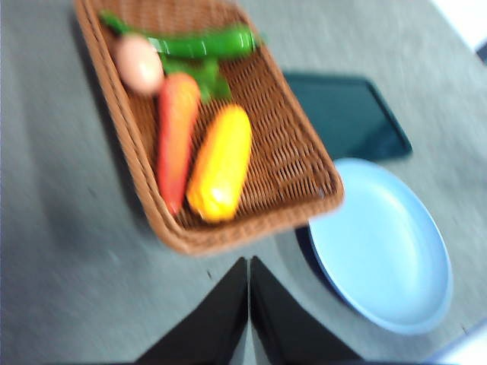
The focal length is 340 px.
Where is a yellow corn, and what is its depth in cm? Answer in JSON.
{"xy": [219, 163], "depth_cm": 30.3}
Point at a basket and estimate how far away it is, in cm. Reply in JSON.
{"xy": [300, 171], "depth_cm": 36.8}
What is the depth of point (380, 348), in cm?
34.9
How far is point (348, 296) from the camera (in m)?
0.337
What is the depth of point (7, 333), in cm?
23.0
